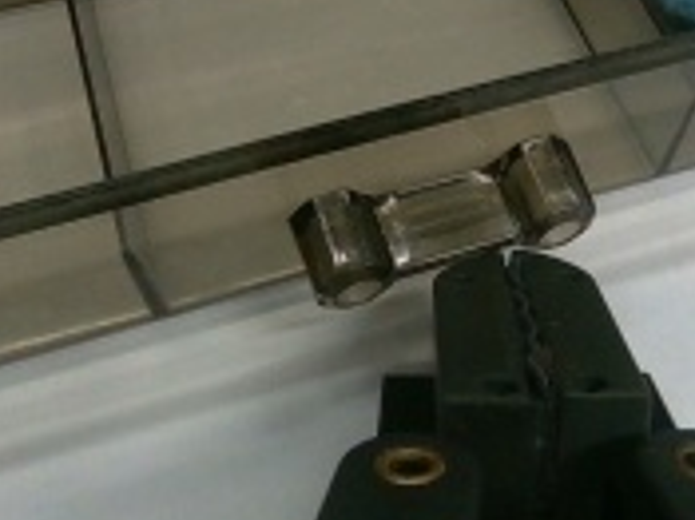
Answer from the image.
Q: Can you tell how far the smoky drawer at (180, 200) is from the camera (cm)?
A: Maybe 8.7 centimetres.
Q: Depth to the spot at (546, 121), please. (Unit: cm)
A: The depth is 9.1 centimetres.
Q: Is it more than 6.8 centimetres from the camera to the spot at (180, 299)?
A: yep
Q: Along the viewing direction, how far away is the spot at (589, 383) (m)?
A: It's 0.067 metres away.
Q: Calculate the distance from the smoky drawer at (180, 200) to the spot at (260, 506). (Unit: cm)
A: I get 4.1 centimetres.
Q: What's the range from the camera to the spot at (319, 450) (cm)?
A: Its depth is about 10.8 centimetres.
